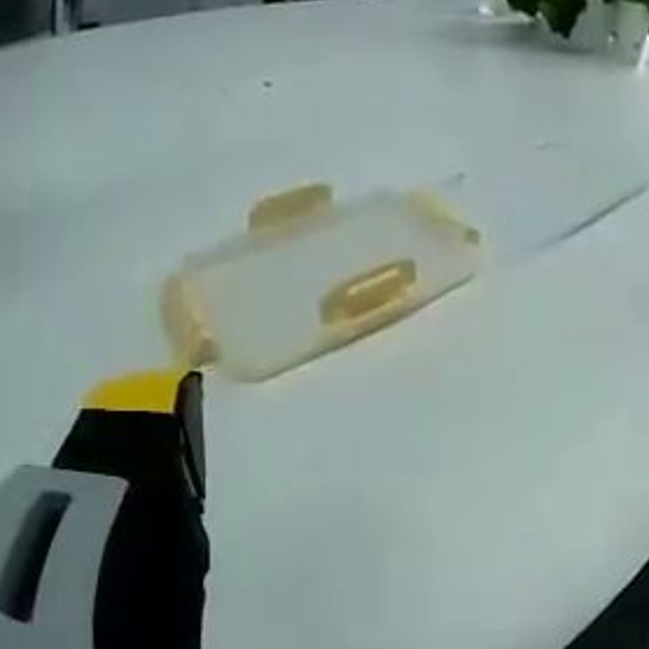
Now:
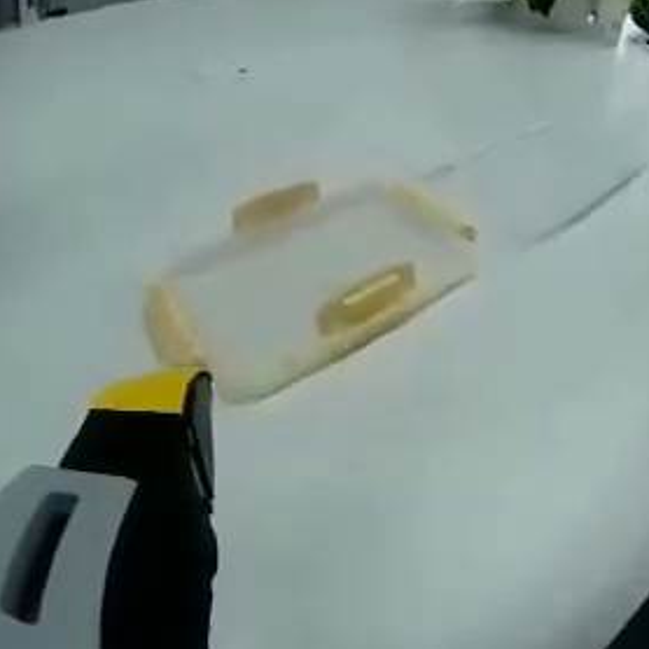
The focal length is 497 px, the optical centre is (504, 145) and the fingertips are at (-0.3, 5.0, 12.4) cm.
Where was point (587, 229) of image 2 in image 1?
[591, 238]
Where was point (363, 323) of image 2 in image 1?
[366, 313]
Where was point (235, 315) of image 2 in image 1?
[245, 304]
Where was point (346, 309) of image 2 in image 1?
[349, 299]
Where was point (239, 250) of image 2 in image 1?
[252, 247]
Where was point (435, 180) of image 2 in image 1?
[445, 188]
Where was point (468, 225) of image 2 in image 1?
[472, 229]
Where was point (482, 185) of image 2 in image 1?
[489, 193]
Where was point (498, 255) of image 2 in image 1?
[504, 259]
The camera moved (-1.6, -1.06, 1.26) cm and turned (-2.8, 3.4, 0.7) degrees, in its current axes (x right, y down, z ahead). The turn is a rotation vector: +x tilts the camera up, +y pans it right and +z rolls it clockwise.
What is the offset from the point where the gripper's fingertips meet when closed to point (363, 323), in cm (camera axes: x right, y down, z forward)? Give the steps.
Same point in image 1: (366, 313)
Lens distortion: significant, but it mostly cancels in the depth
With the camera's turn undone = (366, 313) rotated by (2.8, -3.4, -0.7) degrees = (338, 291)
Disparity in y = 291 − 323 = -32 px
Pixels from centre = 291 − 145 = 146 px
Depth = (focal length × move down − pixels from centre × move ahead) ÷ disparity = (497 × (-1.06) − 146 × 1.26) ÷ (-32) = (-526.82 − 183.96) ÷ (-32) = -710.78 ÷ (-32) = 22.2 cm
Right of the camera ≈ -6.8 cm
Down from the camera ≈ 8.6 cm
Offset = (right, down, depth) − fingertips = (-6.8, 8.6, 22.2) − (-0.3, 5.0, 12.4) = (-6.5, 3.6, 9.8) cm
Between the fingers? no
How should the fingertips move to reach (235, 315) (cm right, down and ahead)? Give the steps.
Same point in image 1: (245, 304)
Lens distortion: too large to triangulate
Depth by eye ≈ 22.1 cm
Right of the camera ≈ -14.0 cm
Down from the camera ≈ 8.9 cm
Offset = (right, down, depth) − fingertips = (-14.0, 8.9, 22.1) − (-0.3, 5.0, 12.4) = (-13.7, 3.9, 9.7) cm
Between the fingers? no
